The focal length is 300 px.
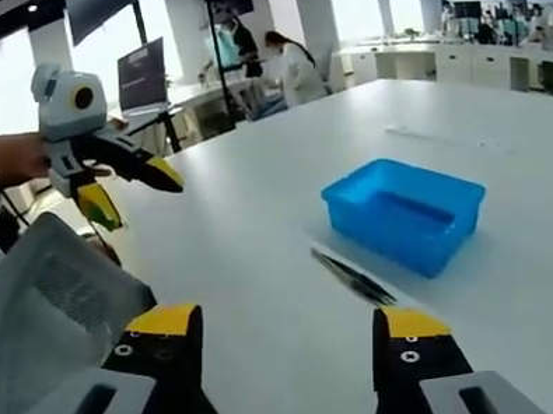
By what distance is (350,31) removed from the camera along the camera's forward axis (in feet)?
13.704

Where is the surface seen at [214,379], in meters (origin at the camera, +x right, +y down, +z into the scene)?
(-0.054, 0.151, 0.222)

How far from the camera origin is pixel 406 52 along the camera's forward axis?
264.3cm

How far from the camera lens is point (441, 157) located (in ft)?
1.540

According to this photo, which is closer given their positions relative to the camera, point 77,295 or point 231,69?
point 77,295

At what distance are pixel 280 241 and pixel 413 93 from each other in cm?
83.0

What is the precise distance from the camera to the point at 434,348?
7.4 cm

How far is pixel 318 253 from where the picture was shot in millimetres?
341

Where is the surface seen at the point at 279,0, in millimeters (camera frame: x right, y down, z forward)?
(10, -3033, 3611)

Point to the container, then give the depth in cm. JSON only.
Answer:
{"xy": [402, 211], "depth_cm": 36.4}

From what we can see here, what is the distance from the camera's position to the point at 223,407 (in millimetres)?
197

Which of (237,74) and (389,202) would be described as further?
(237,74)

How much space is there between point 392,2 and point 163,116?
552.1 cm

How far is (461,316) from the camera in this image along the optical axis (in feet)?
0.702

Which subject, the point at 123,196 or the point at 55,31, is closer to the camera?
the point at 123,196

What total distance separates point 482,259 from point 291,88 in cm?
209.7

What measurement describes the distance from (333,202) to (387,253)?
3.40 inches

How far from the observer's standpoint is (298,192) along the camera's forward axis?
1.566ft
